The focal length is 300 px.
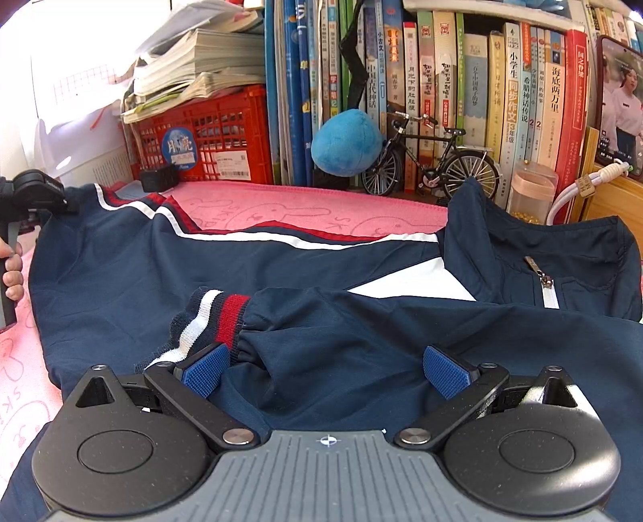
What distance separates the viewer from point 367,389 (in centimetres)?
13.0

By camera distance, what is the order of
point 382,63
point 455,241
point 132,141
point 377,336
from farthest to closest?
point 132,141 > point 382,63 > point 455,241 > point 377,336

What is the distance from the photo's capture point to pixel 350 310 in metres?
0.148

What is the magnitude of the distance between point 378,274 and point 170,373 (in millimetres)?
145

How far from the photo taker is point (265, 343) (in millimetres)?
131

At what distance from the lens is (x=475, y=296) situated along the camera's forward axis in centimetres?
16.9

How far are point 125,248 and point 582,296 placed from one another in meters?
0.423

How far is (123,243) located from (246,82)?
0.744 ft

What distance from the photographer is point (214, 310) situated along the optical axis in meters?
0.146

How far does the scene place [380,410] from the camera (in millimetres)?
124

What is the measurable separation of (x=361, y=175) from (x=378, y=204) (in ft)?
0.150

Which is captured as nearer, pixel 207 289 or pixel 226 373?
pixel 226 373

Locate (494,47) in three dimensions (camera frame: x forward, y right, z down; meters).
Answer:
(0.217, 0.181, -0.249)

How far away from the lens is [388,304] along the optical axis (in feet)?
0.483

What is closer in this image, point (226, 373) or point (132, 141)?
point (226, 373)

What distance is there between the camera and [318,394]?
12.9 cm

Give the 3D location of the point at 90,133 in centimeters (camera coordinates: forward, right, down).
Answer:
(39.6, -45.6, -27.6)
